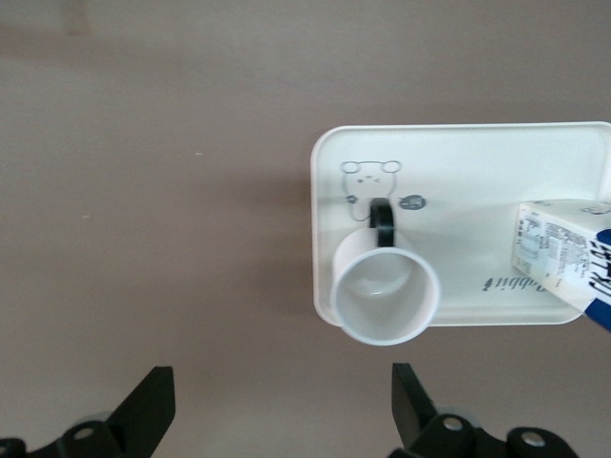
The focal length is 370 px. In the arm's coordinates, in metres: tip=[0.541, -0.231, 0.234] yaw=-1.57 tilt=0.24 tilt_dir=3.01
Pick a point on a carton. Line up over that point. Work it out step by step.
Carton: pixel (563, 257)
Where the gripper would land: (304, 219)
Gap right in the picture ≈ 0.230 m
Gap up in the picture ≈ -0.016 m
Picture right, in the arm's axes = (cos(yaw), sin(yaw)) = (cos(-1.57), sin(-1.57)) = (0.001, -1.000)
Picture up, in the arm's axes = (-sin(yaw), cos(yaw)) = (1.000, 0.001)
Move = gap right × picture right + gap up × picture up = 0.230 × (0.001, -1.000) + (-0.016) × (1.000, 0.001) = (-0.016, -0.230) m
New position = tip + move = (0.541, -0.231) + (-0.016, -0.230) = (0.525, -0.461) m
Length of the move = √((-0.016)² + (-0.230)²) = 0.231 m
Already lined up (within 0.02 m)? 0.231 ≥ 0.02, so no
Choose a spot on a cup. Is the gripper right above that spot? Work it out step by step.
Cup: pixel (384, 297)
Where the gripper would land: (304, 219)
Gap right in the picture ≈ 0.086 m
Gap up in the picture ≈ -0.088 m
Picture right, in the arm's axes = (cos(yaw), sin(yaw)) = (cos(-1.57), sin(-1.57)) = (0.001, -1.000)
Picture up, in the arm's axes = (-sin(yaw), cos(yaw)) = (1.000, 0.001)
Move = gap right × picture right + gap up × picture up = 0.086 × (0.001, -1.000) + (-0.088) × (1.000, 0.001) = (-0.088, -0.086) m
New position = tip + move = (0.541, -0.231) + (-0.088, -0.086) = (0.453, -0.317) m
Length of the move = √((-0.088)² + (-0.086)²) = 0.123 m
Lined up (within 0.02 m)? 0.123 ≥ 0.02, so no
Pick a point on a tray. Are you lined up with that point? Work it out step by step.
Tray: pixel (459, 152)
Where the gripper would land: (304, 219)
Gap right in the picture ≈ 0.155 m
Gap up in the picture ≈ 0.067 m
Picture right, in the arm's axes = (cos(yaw), sin(yaw)) = (cos(-1.57), sin(-1.57)) = (0.001, -1.000)
Picture up, in the arm's axes = (-sin(yaw), cos(yaw)) = (1.000, 0.001)
Move = gap right × picture right + gap up × picture up = 0.155 × (0.001, -1.000) + 0.067 × (1.000, 0.001) = (0.067, -0.155) m
New position = tip + move = (0.541, -0.231) + (0.067, -0.155) = (0.608, -0.386) m
Length of the move = √(0.067² + (-0.155)²) = 0.169 m
Lined up (within 0.02 m)? 0.169 ≥ 0.02, so no
